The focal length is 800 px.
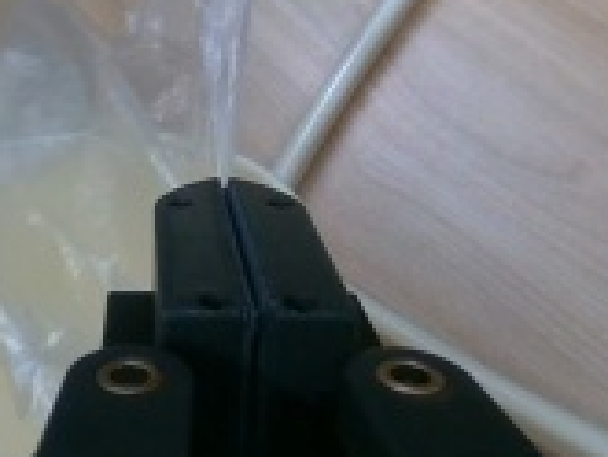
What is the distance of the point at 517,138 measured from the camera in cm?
28.5

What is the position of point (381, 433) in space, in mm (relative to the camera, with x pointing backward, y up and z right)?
(-69, -17, 6)

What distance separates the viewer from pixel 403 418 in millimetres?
71

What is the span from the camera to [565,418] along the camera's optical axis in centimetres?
25.5

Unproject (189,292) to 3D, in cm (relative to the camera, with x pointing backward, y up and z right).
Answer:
(-8.4, -0.7, -1.2)

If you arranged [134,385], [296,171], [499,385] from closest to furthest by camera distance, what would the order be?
[134,385] < [499,385] < [296,171]

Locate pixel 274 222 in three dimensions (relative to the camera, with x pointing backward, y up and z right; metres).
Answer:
(-0.109, 0.001, -0.004)

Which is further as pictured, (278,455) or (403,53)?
(403,53)

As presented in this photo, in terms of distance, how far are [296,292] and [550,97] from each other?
224mm

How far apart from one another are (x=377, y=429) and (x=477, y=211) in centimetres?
21.6

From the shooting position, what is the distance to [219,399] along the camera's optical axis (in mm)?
82

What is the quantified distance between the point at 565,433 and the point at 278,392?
19.3cm

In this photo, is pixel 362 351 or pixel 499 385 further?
pixel 499 385

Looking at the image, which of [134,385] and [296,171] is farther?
[296,171]

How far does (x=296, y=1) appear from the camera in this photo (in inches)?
12.19

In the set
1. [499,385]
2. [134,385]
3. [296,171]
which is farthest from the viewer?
[296,171]

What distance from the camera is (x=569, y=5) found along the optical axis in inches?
11.76

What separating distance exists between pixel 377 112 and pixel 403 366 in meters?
0.220

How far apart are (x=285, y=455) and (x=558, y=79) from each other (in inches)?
9.26

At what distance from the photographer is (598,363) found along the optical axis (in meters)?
0.261

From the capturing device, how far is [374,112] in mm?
292

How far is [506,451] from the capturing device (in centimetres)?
6.8

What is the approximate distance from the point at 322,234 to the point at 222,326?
200mm
